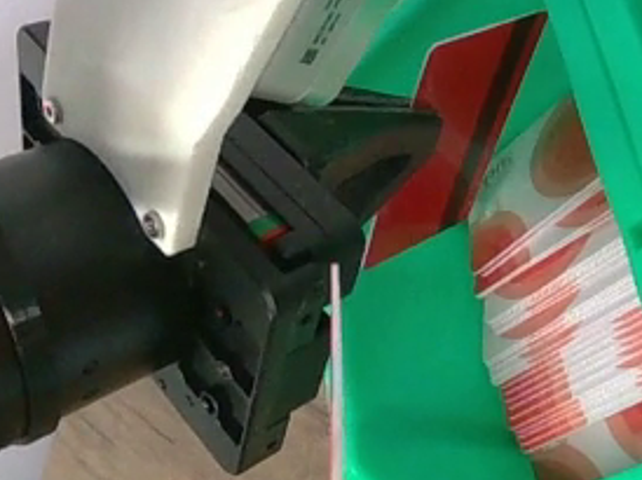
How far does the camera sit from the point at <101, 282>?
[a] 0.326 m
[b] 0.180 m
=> [b]
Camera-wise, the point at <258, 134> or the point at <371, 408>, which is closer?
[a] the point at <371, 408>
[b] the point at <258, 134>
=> [b]
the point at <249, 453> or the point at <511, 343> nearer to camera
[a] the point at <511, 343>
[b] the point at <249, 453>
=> [b]
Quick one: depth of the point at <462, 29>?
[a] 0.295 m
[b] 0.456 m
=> [a]
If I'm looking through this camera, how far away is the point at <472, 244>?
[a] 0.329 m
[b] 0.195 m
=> [a]
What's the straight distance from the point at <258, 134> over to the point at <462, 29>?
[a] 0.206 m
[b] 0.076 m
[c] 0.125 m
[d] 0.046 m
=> [c]
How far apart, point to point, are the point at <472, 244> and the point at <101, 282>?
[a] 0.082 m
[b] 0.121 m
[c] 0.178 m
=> [c]
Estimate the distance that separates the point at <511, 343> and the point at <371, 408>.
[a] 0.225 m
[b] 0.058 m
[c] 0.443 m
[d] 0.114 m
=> [b]
